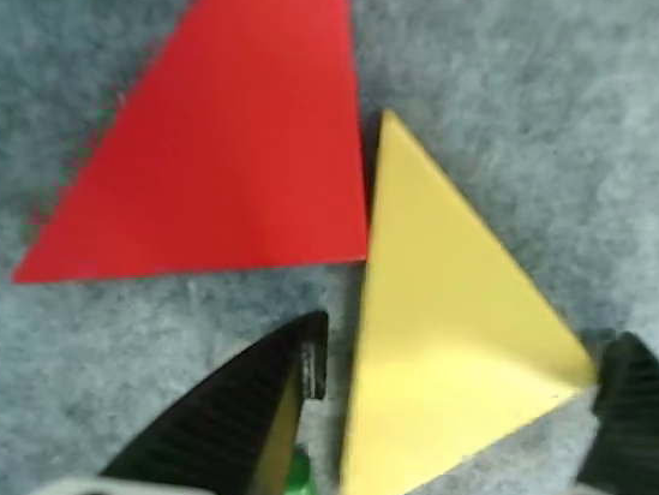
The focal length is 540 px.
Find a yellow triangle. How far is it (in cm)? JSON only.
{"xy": [443, 310], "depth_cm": 10.8}
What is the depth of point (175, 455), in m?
0.081
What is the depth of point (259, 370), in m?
0.099
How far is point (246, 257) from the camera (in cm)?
10.3
